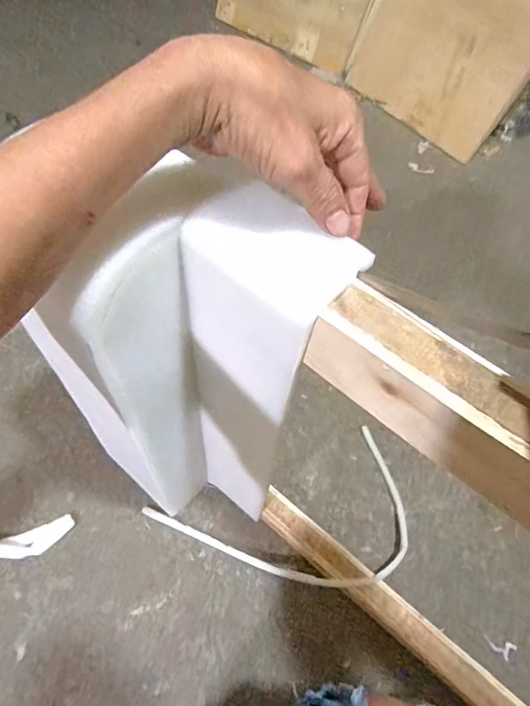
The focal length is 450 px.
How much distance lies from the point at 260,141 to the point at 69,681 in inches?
27.99

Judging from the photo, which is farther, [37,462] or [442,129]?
[442,129]

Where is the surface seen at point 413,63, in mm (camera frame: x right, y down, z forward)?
(420, -820, 1288)

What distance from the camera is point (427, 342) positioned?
0.25m

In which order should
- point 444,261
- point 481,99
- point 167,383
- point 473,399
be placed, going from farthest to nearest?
point 481,99, point 444,261, point 167,383, point 473,399

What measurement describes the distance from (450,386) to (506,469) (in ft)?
0.17

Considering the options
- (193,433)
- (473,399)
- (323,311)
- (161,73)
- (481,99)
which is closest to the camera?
(161,73)

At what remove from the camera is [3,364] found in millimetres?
840

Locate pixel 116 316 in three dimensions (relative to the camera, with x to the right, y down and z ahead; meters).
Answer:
(-0.096, -0.024, 0.293)

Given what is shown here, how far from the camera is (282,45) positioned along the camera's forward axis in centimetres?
155.2

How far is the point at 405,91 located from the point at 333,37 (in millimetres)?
336

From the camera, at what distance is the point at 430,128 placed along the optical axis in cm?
129.8

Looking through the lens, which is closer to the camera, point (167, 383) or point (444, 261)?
point (167, 383)

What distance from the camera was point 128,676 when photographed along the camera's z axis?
611 mm

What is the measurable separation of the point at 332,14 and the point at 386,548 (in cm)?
155.7

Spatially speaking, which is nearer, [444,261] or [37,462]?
[37,462]

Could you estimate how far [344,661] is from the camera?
0.64m

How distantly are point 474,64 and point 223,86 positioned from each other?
1.28 m

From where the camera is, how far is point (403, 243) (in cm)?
103.3

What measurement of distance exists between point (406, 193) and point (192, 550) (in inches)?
38.11

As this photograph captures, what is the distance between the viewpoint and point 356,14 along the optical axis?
1.39m

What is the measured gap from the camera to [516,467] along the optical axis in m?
0.23

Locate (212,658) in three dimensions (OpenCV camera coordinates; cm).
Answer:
(-7.3, 42.4, 63.0)
